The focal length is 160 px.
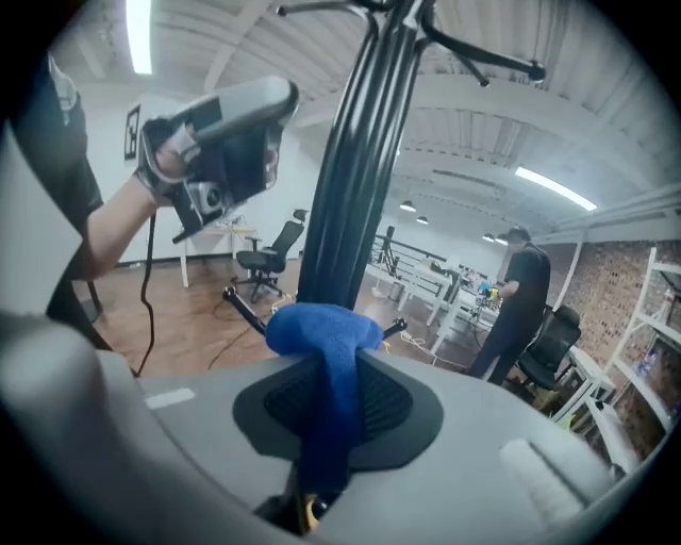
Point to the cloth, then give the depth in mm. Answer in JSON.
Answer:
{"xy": [319, 331], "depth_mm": 96}

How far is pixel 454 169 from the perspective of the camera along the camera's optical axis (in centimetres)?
258.4

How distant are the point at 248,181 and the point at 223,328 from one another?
1.747 metres

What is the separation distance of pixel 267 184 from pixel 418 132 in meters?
3.334

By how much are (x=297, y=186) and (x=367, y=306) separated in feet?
9.067

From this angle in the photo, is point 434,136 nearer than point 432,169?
Yes

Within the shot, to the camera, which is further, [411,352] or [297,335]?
[411,352]

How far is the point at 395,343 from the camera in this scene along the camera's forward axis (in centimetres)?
176.7

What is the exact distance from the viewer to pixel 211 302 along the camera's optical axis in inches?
60.76

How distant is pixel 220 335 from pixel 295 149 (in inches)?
128.77

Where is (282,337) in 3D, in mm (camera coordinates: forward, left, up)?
(99, 41, -46)

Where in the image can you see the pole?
(358,170)

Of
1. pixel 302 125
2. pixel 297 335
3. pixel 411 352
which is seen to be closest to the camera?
pixel 297 335

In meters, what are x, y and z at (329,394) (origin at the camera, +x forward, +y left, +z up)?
(0.084, 0.009, -0.077)

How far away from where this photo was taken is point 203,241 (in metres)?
2.203

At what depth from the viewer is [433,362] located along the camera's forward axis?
1.557 m

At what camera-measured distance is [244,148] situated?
0.106 meters

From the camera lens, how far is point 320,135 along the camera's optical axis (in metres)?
2.821

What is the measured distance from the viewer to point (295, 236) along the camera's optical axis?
1.874m
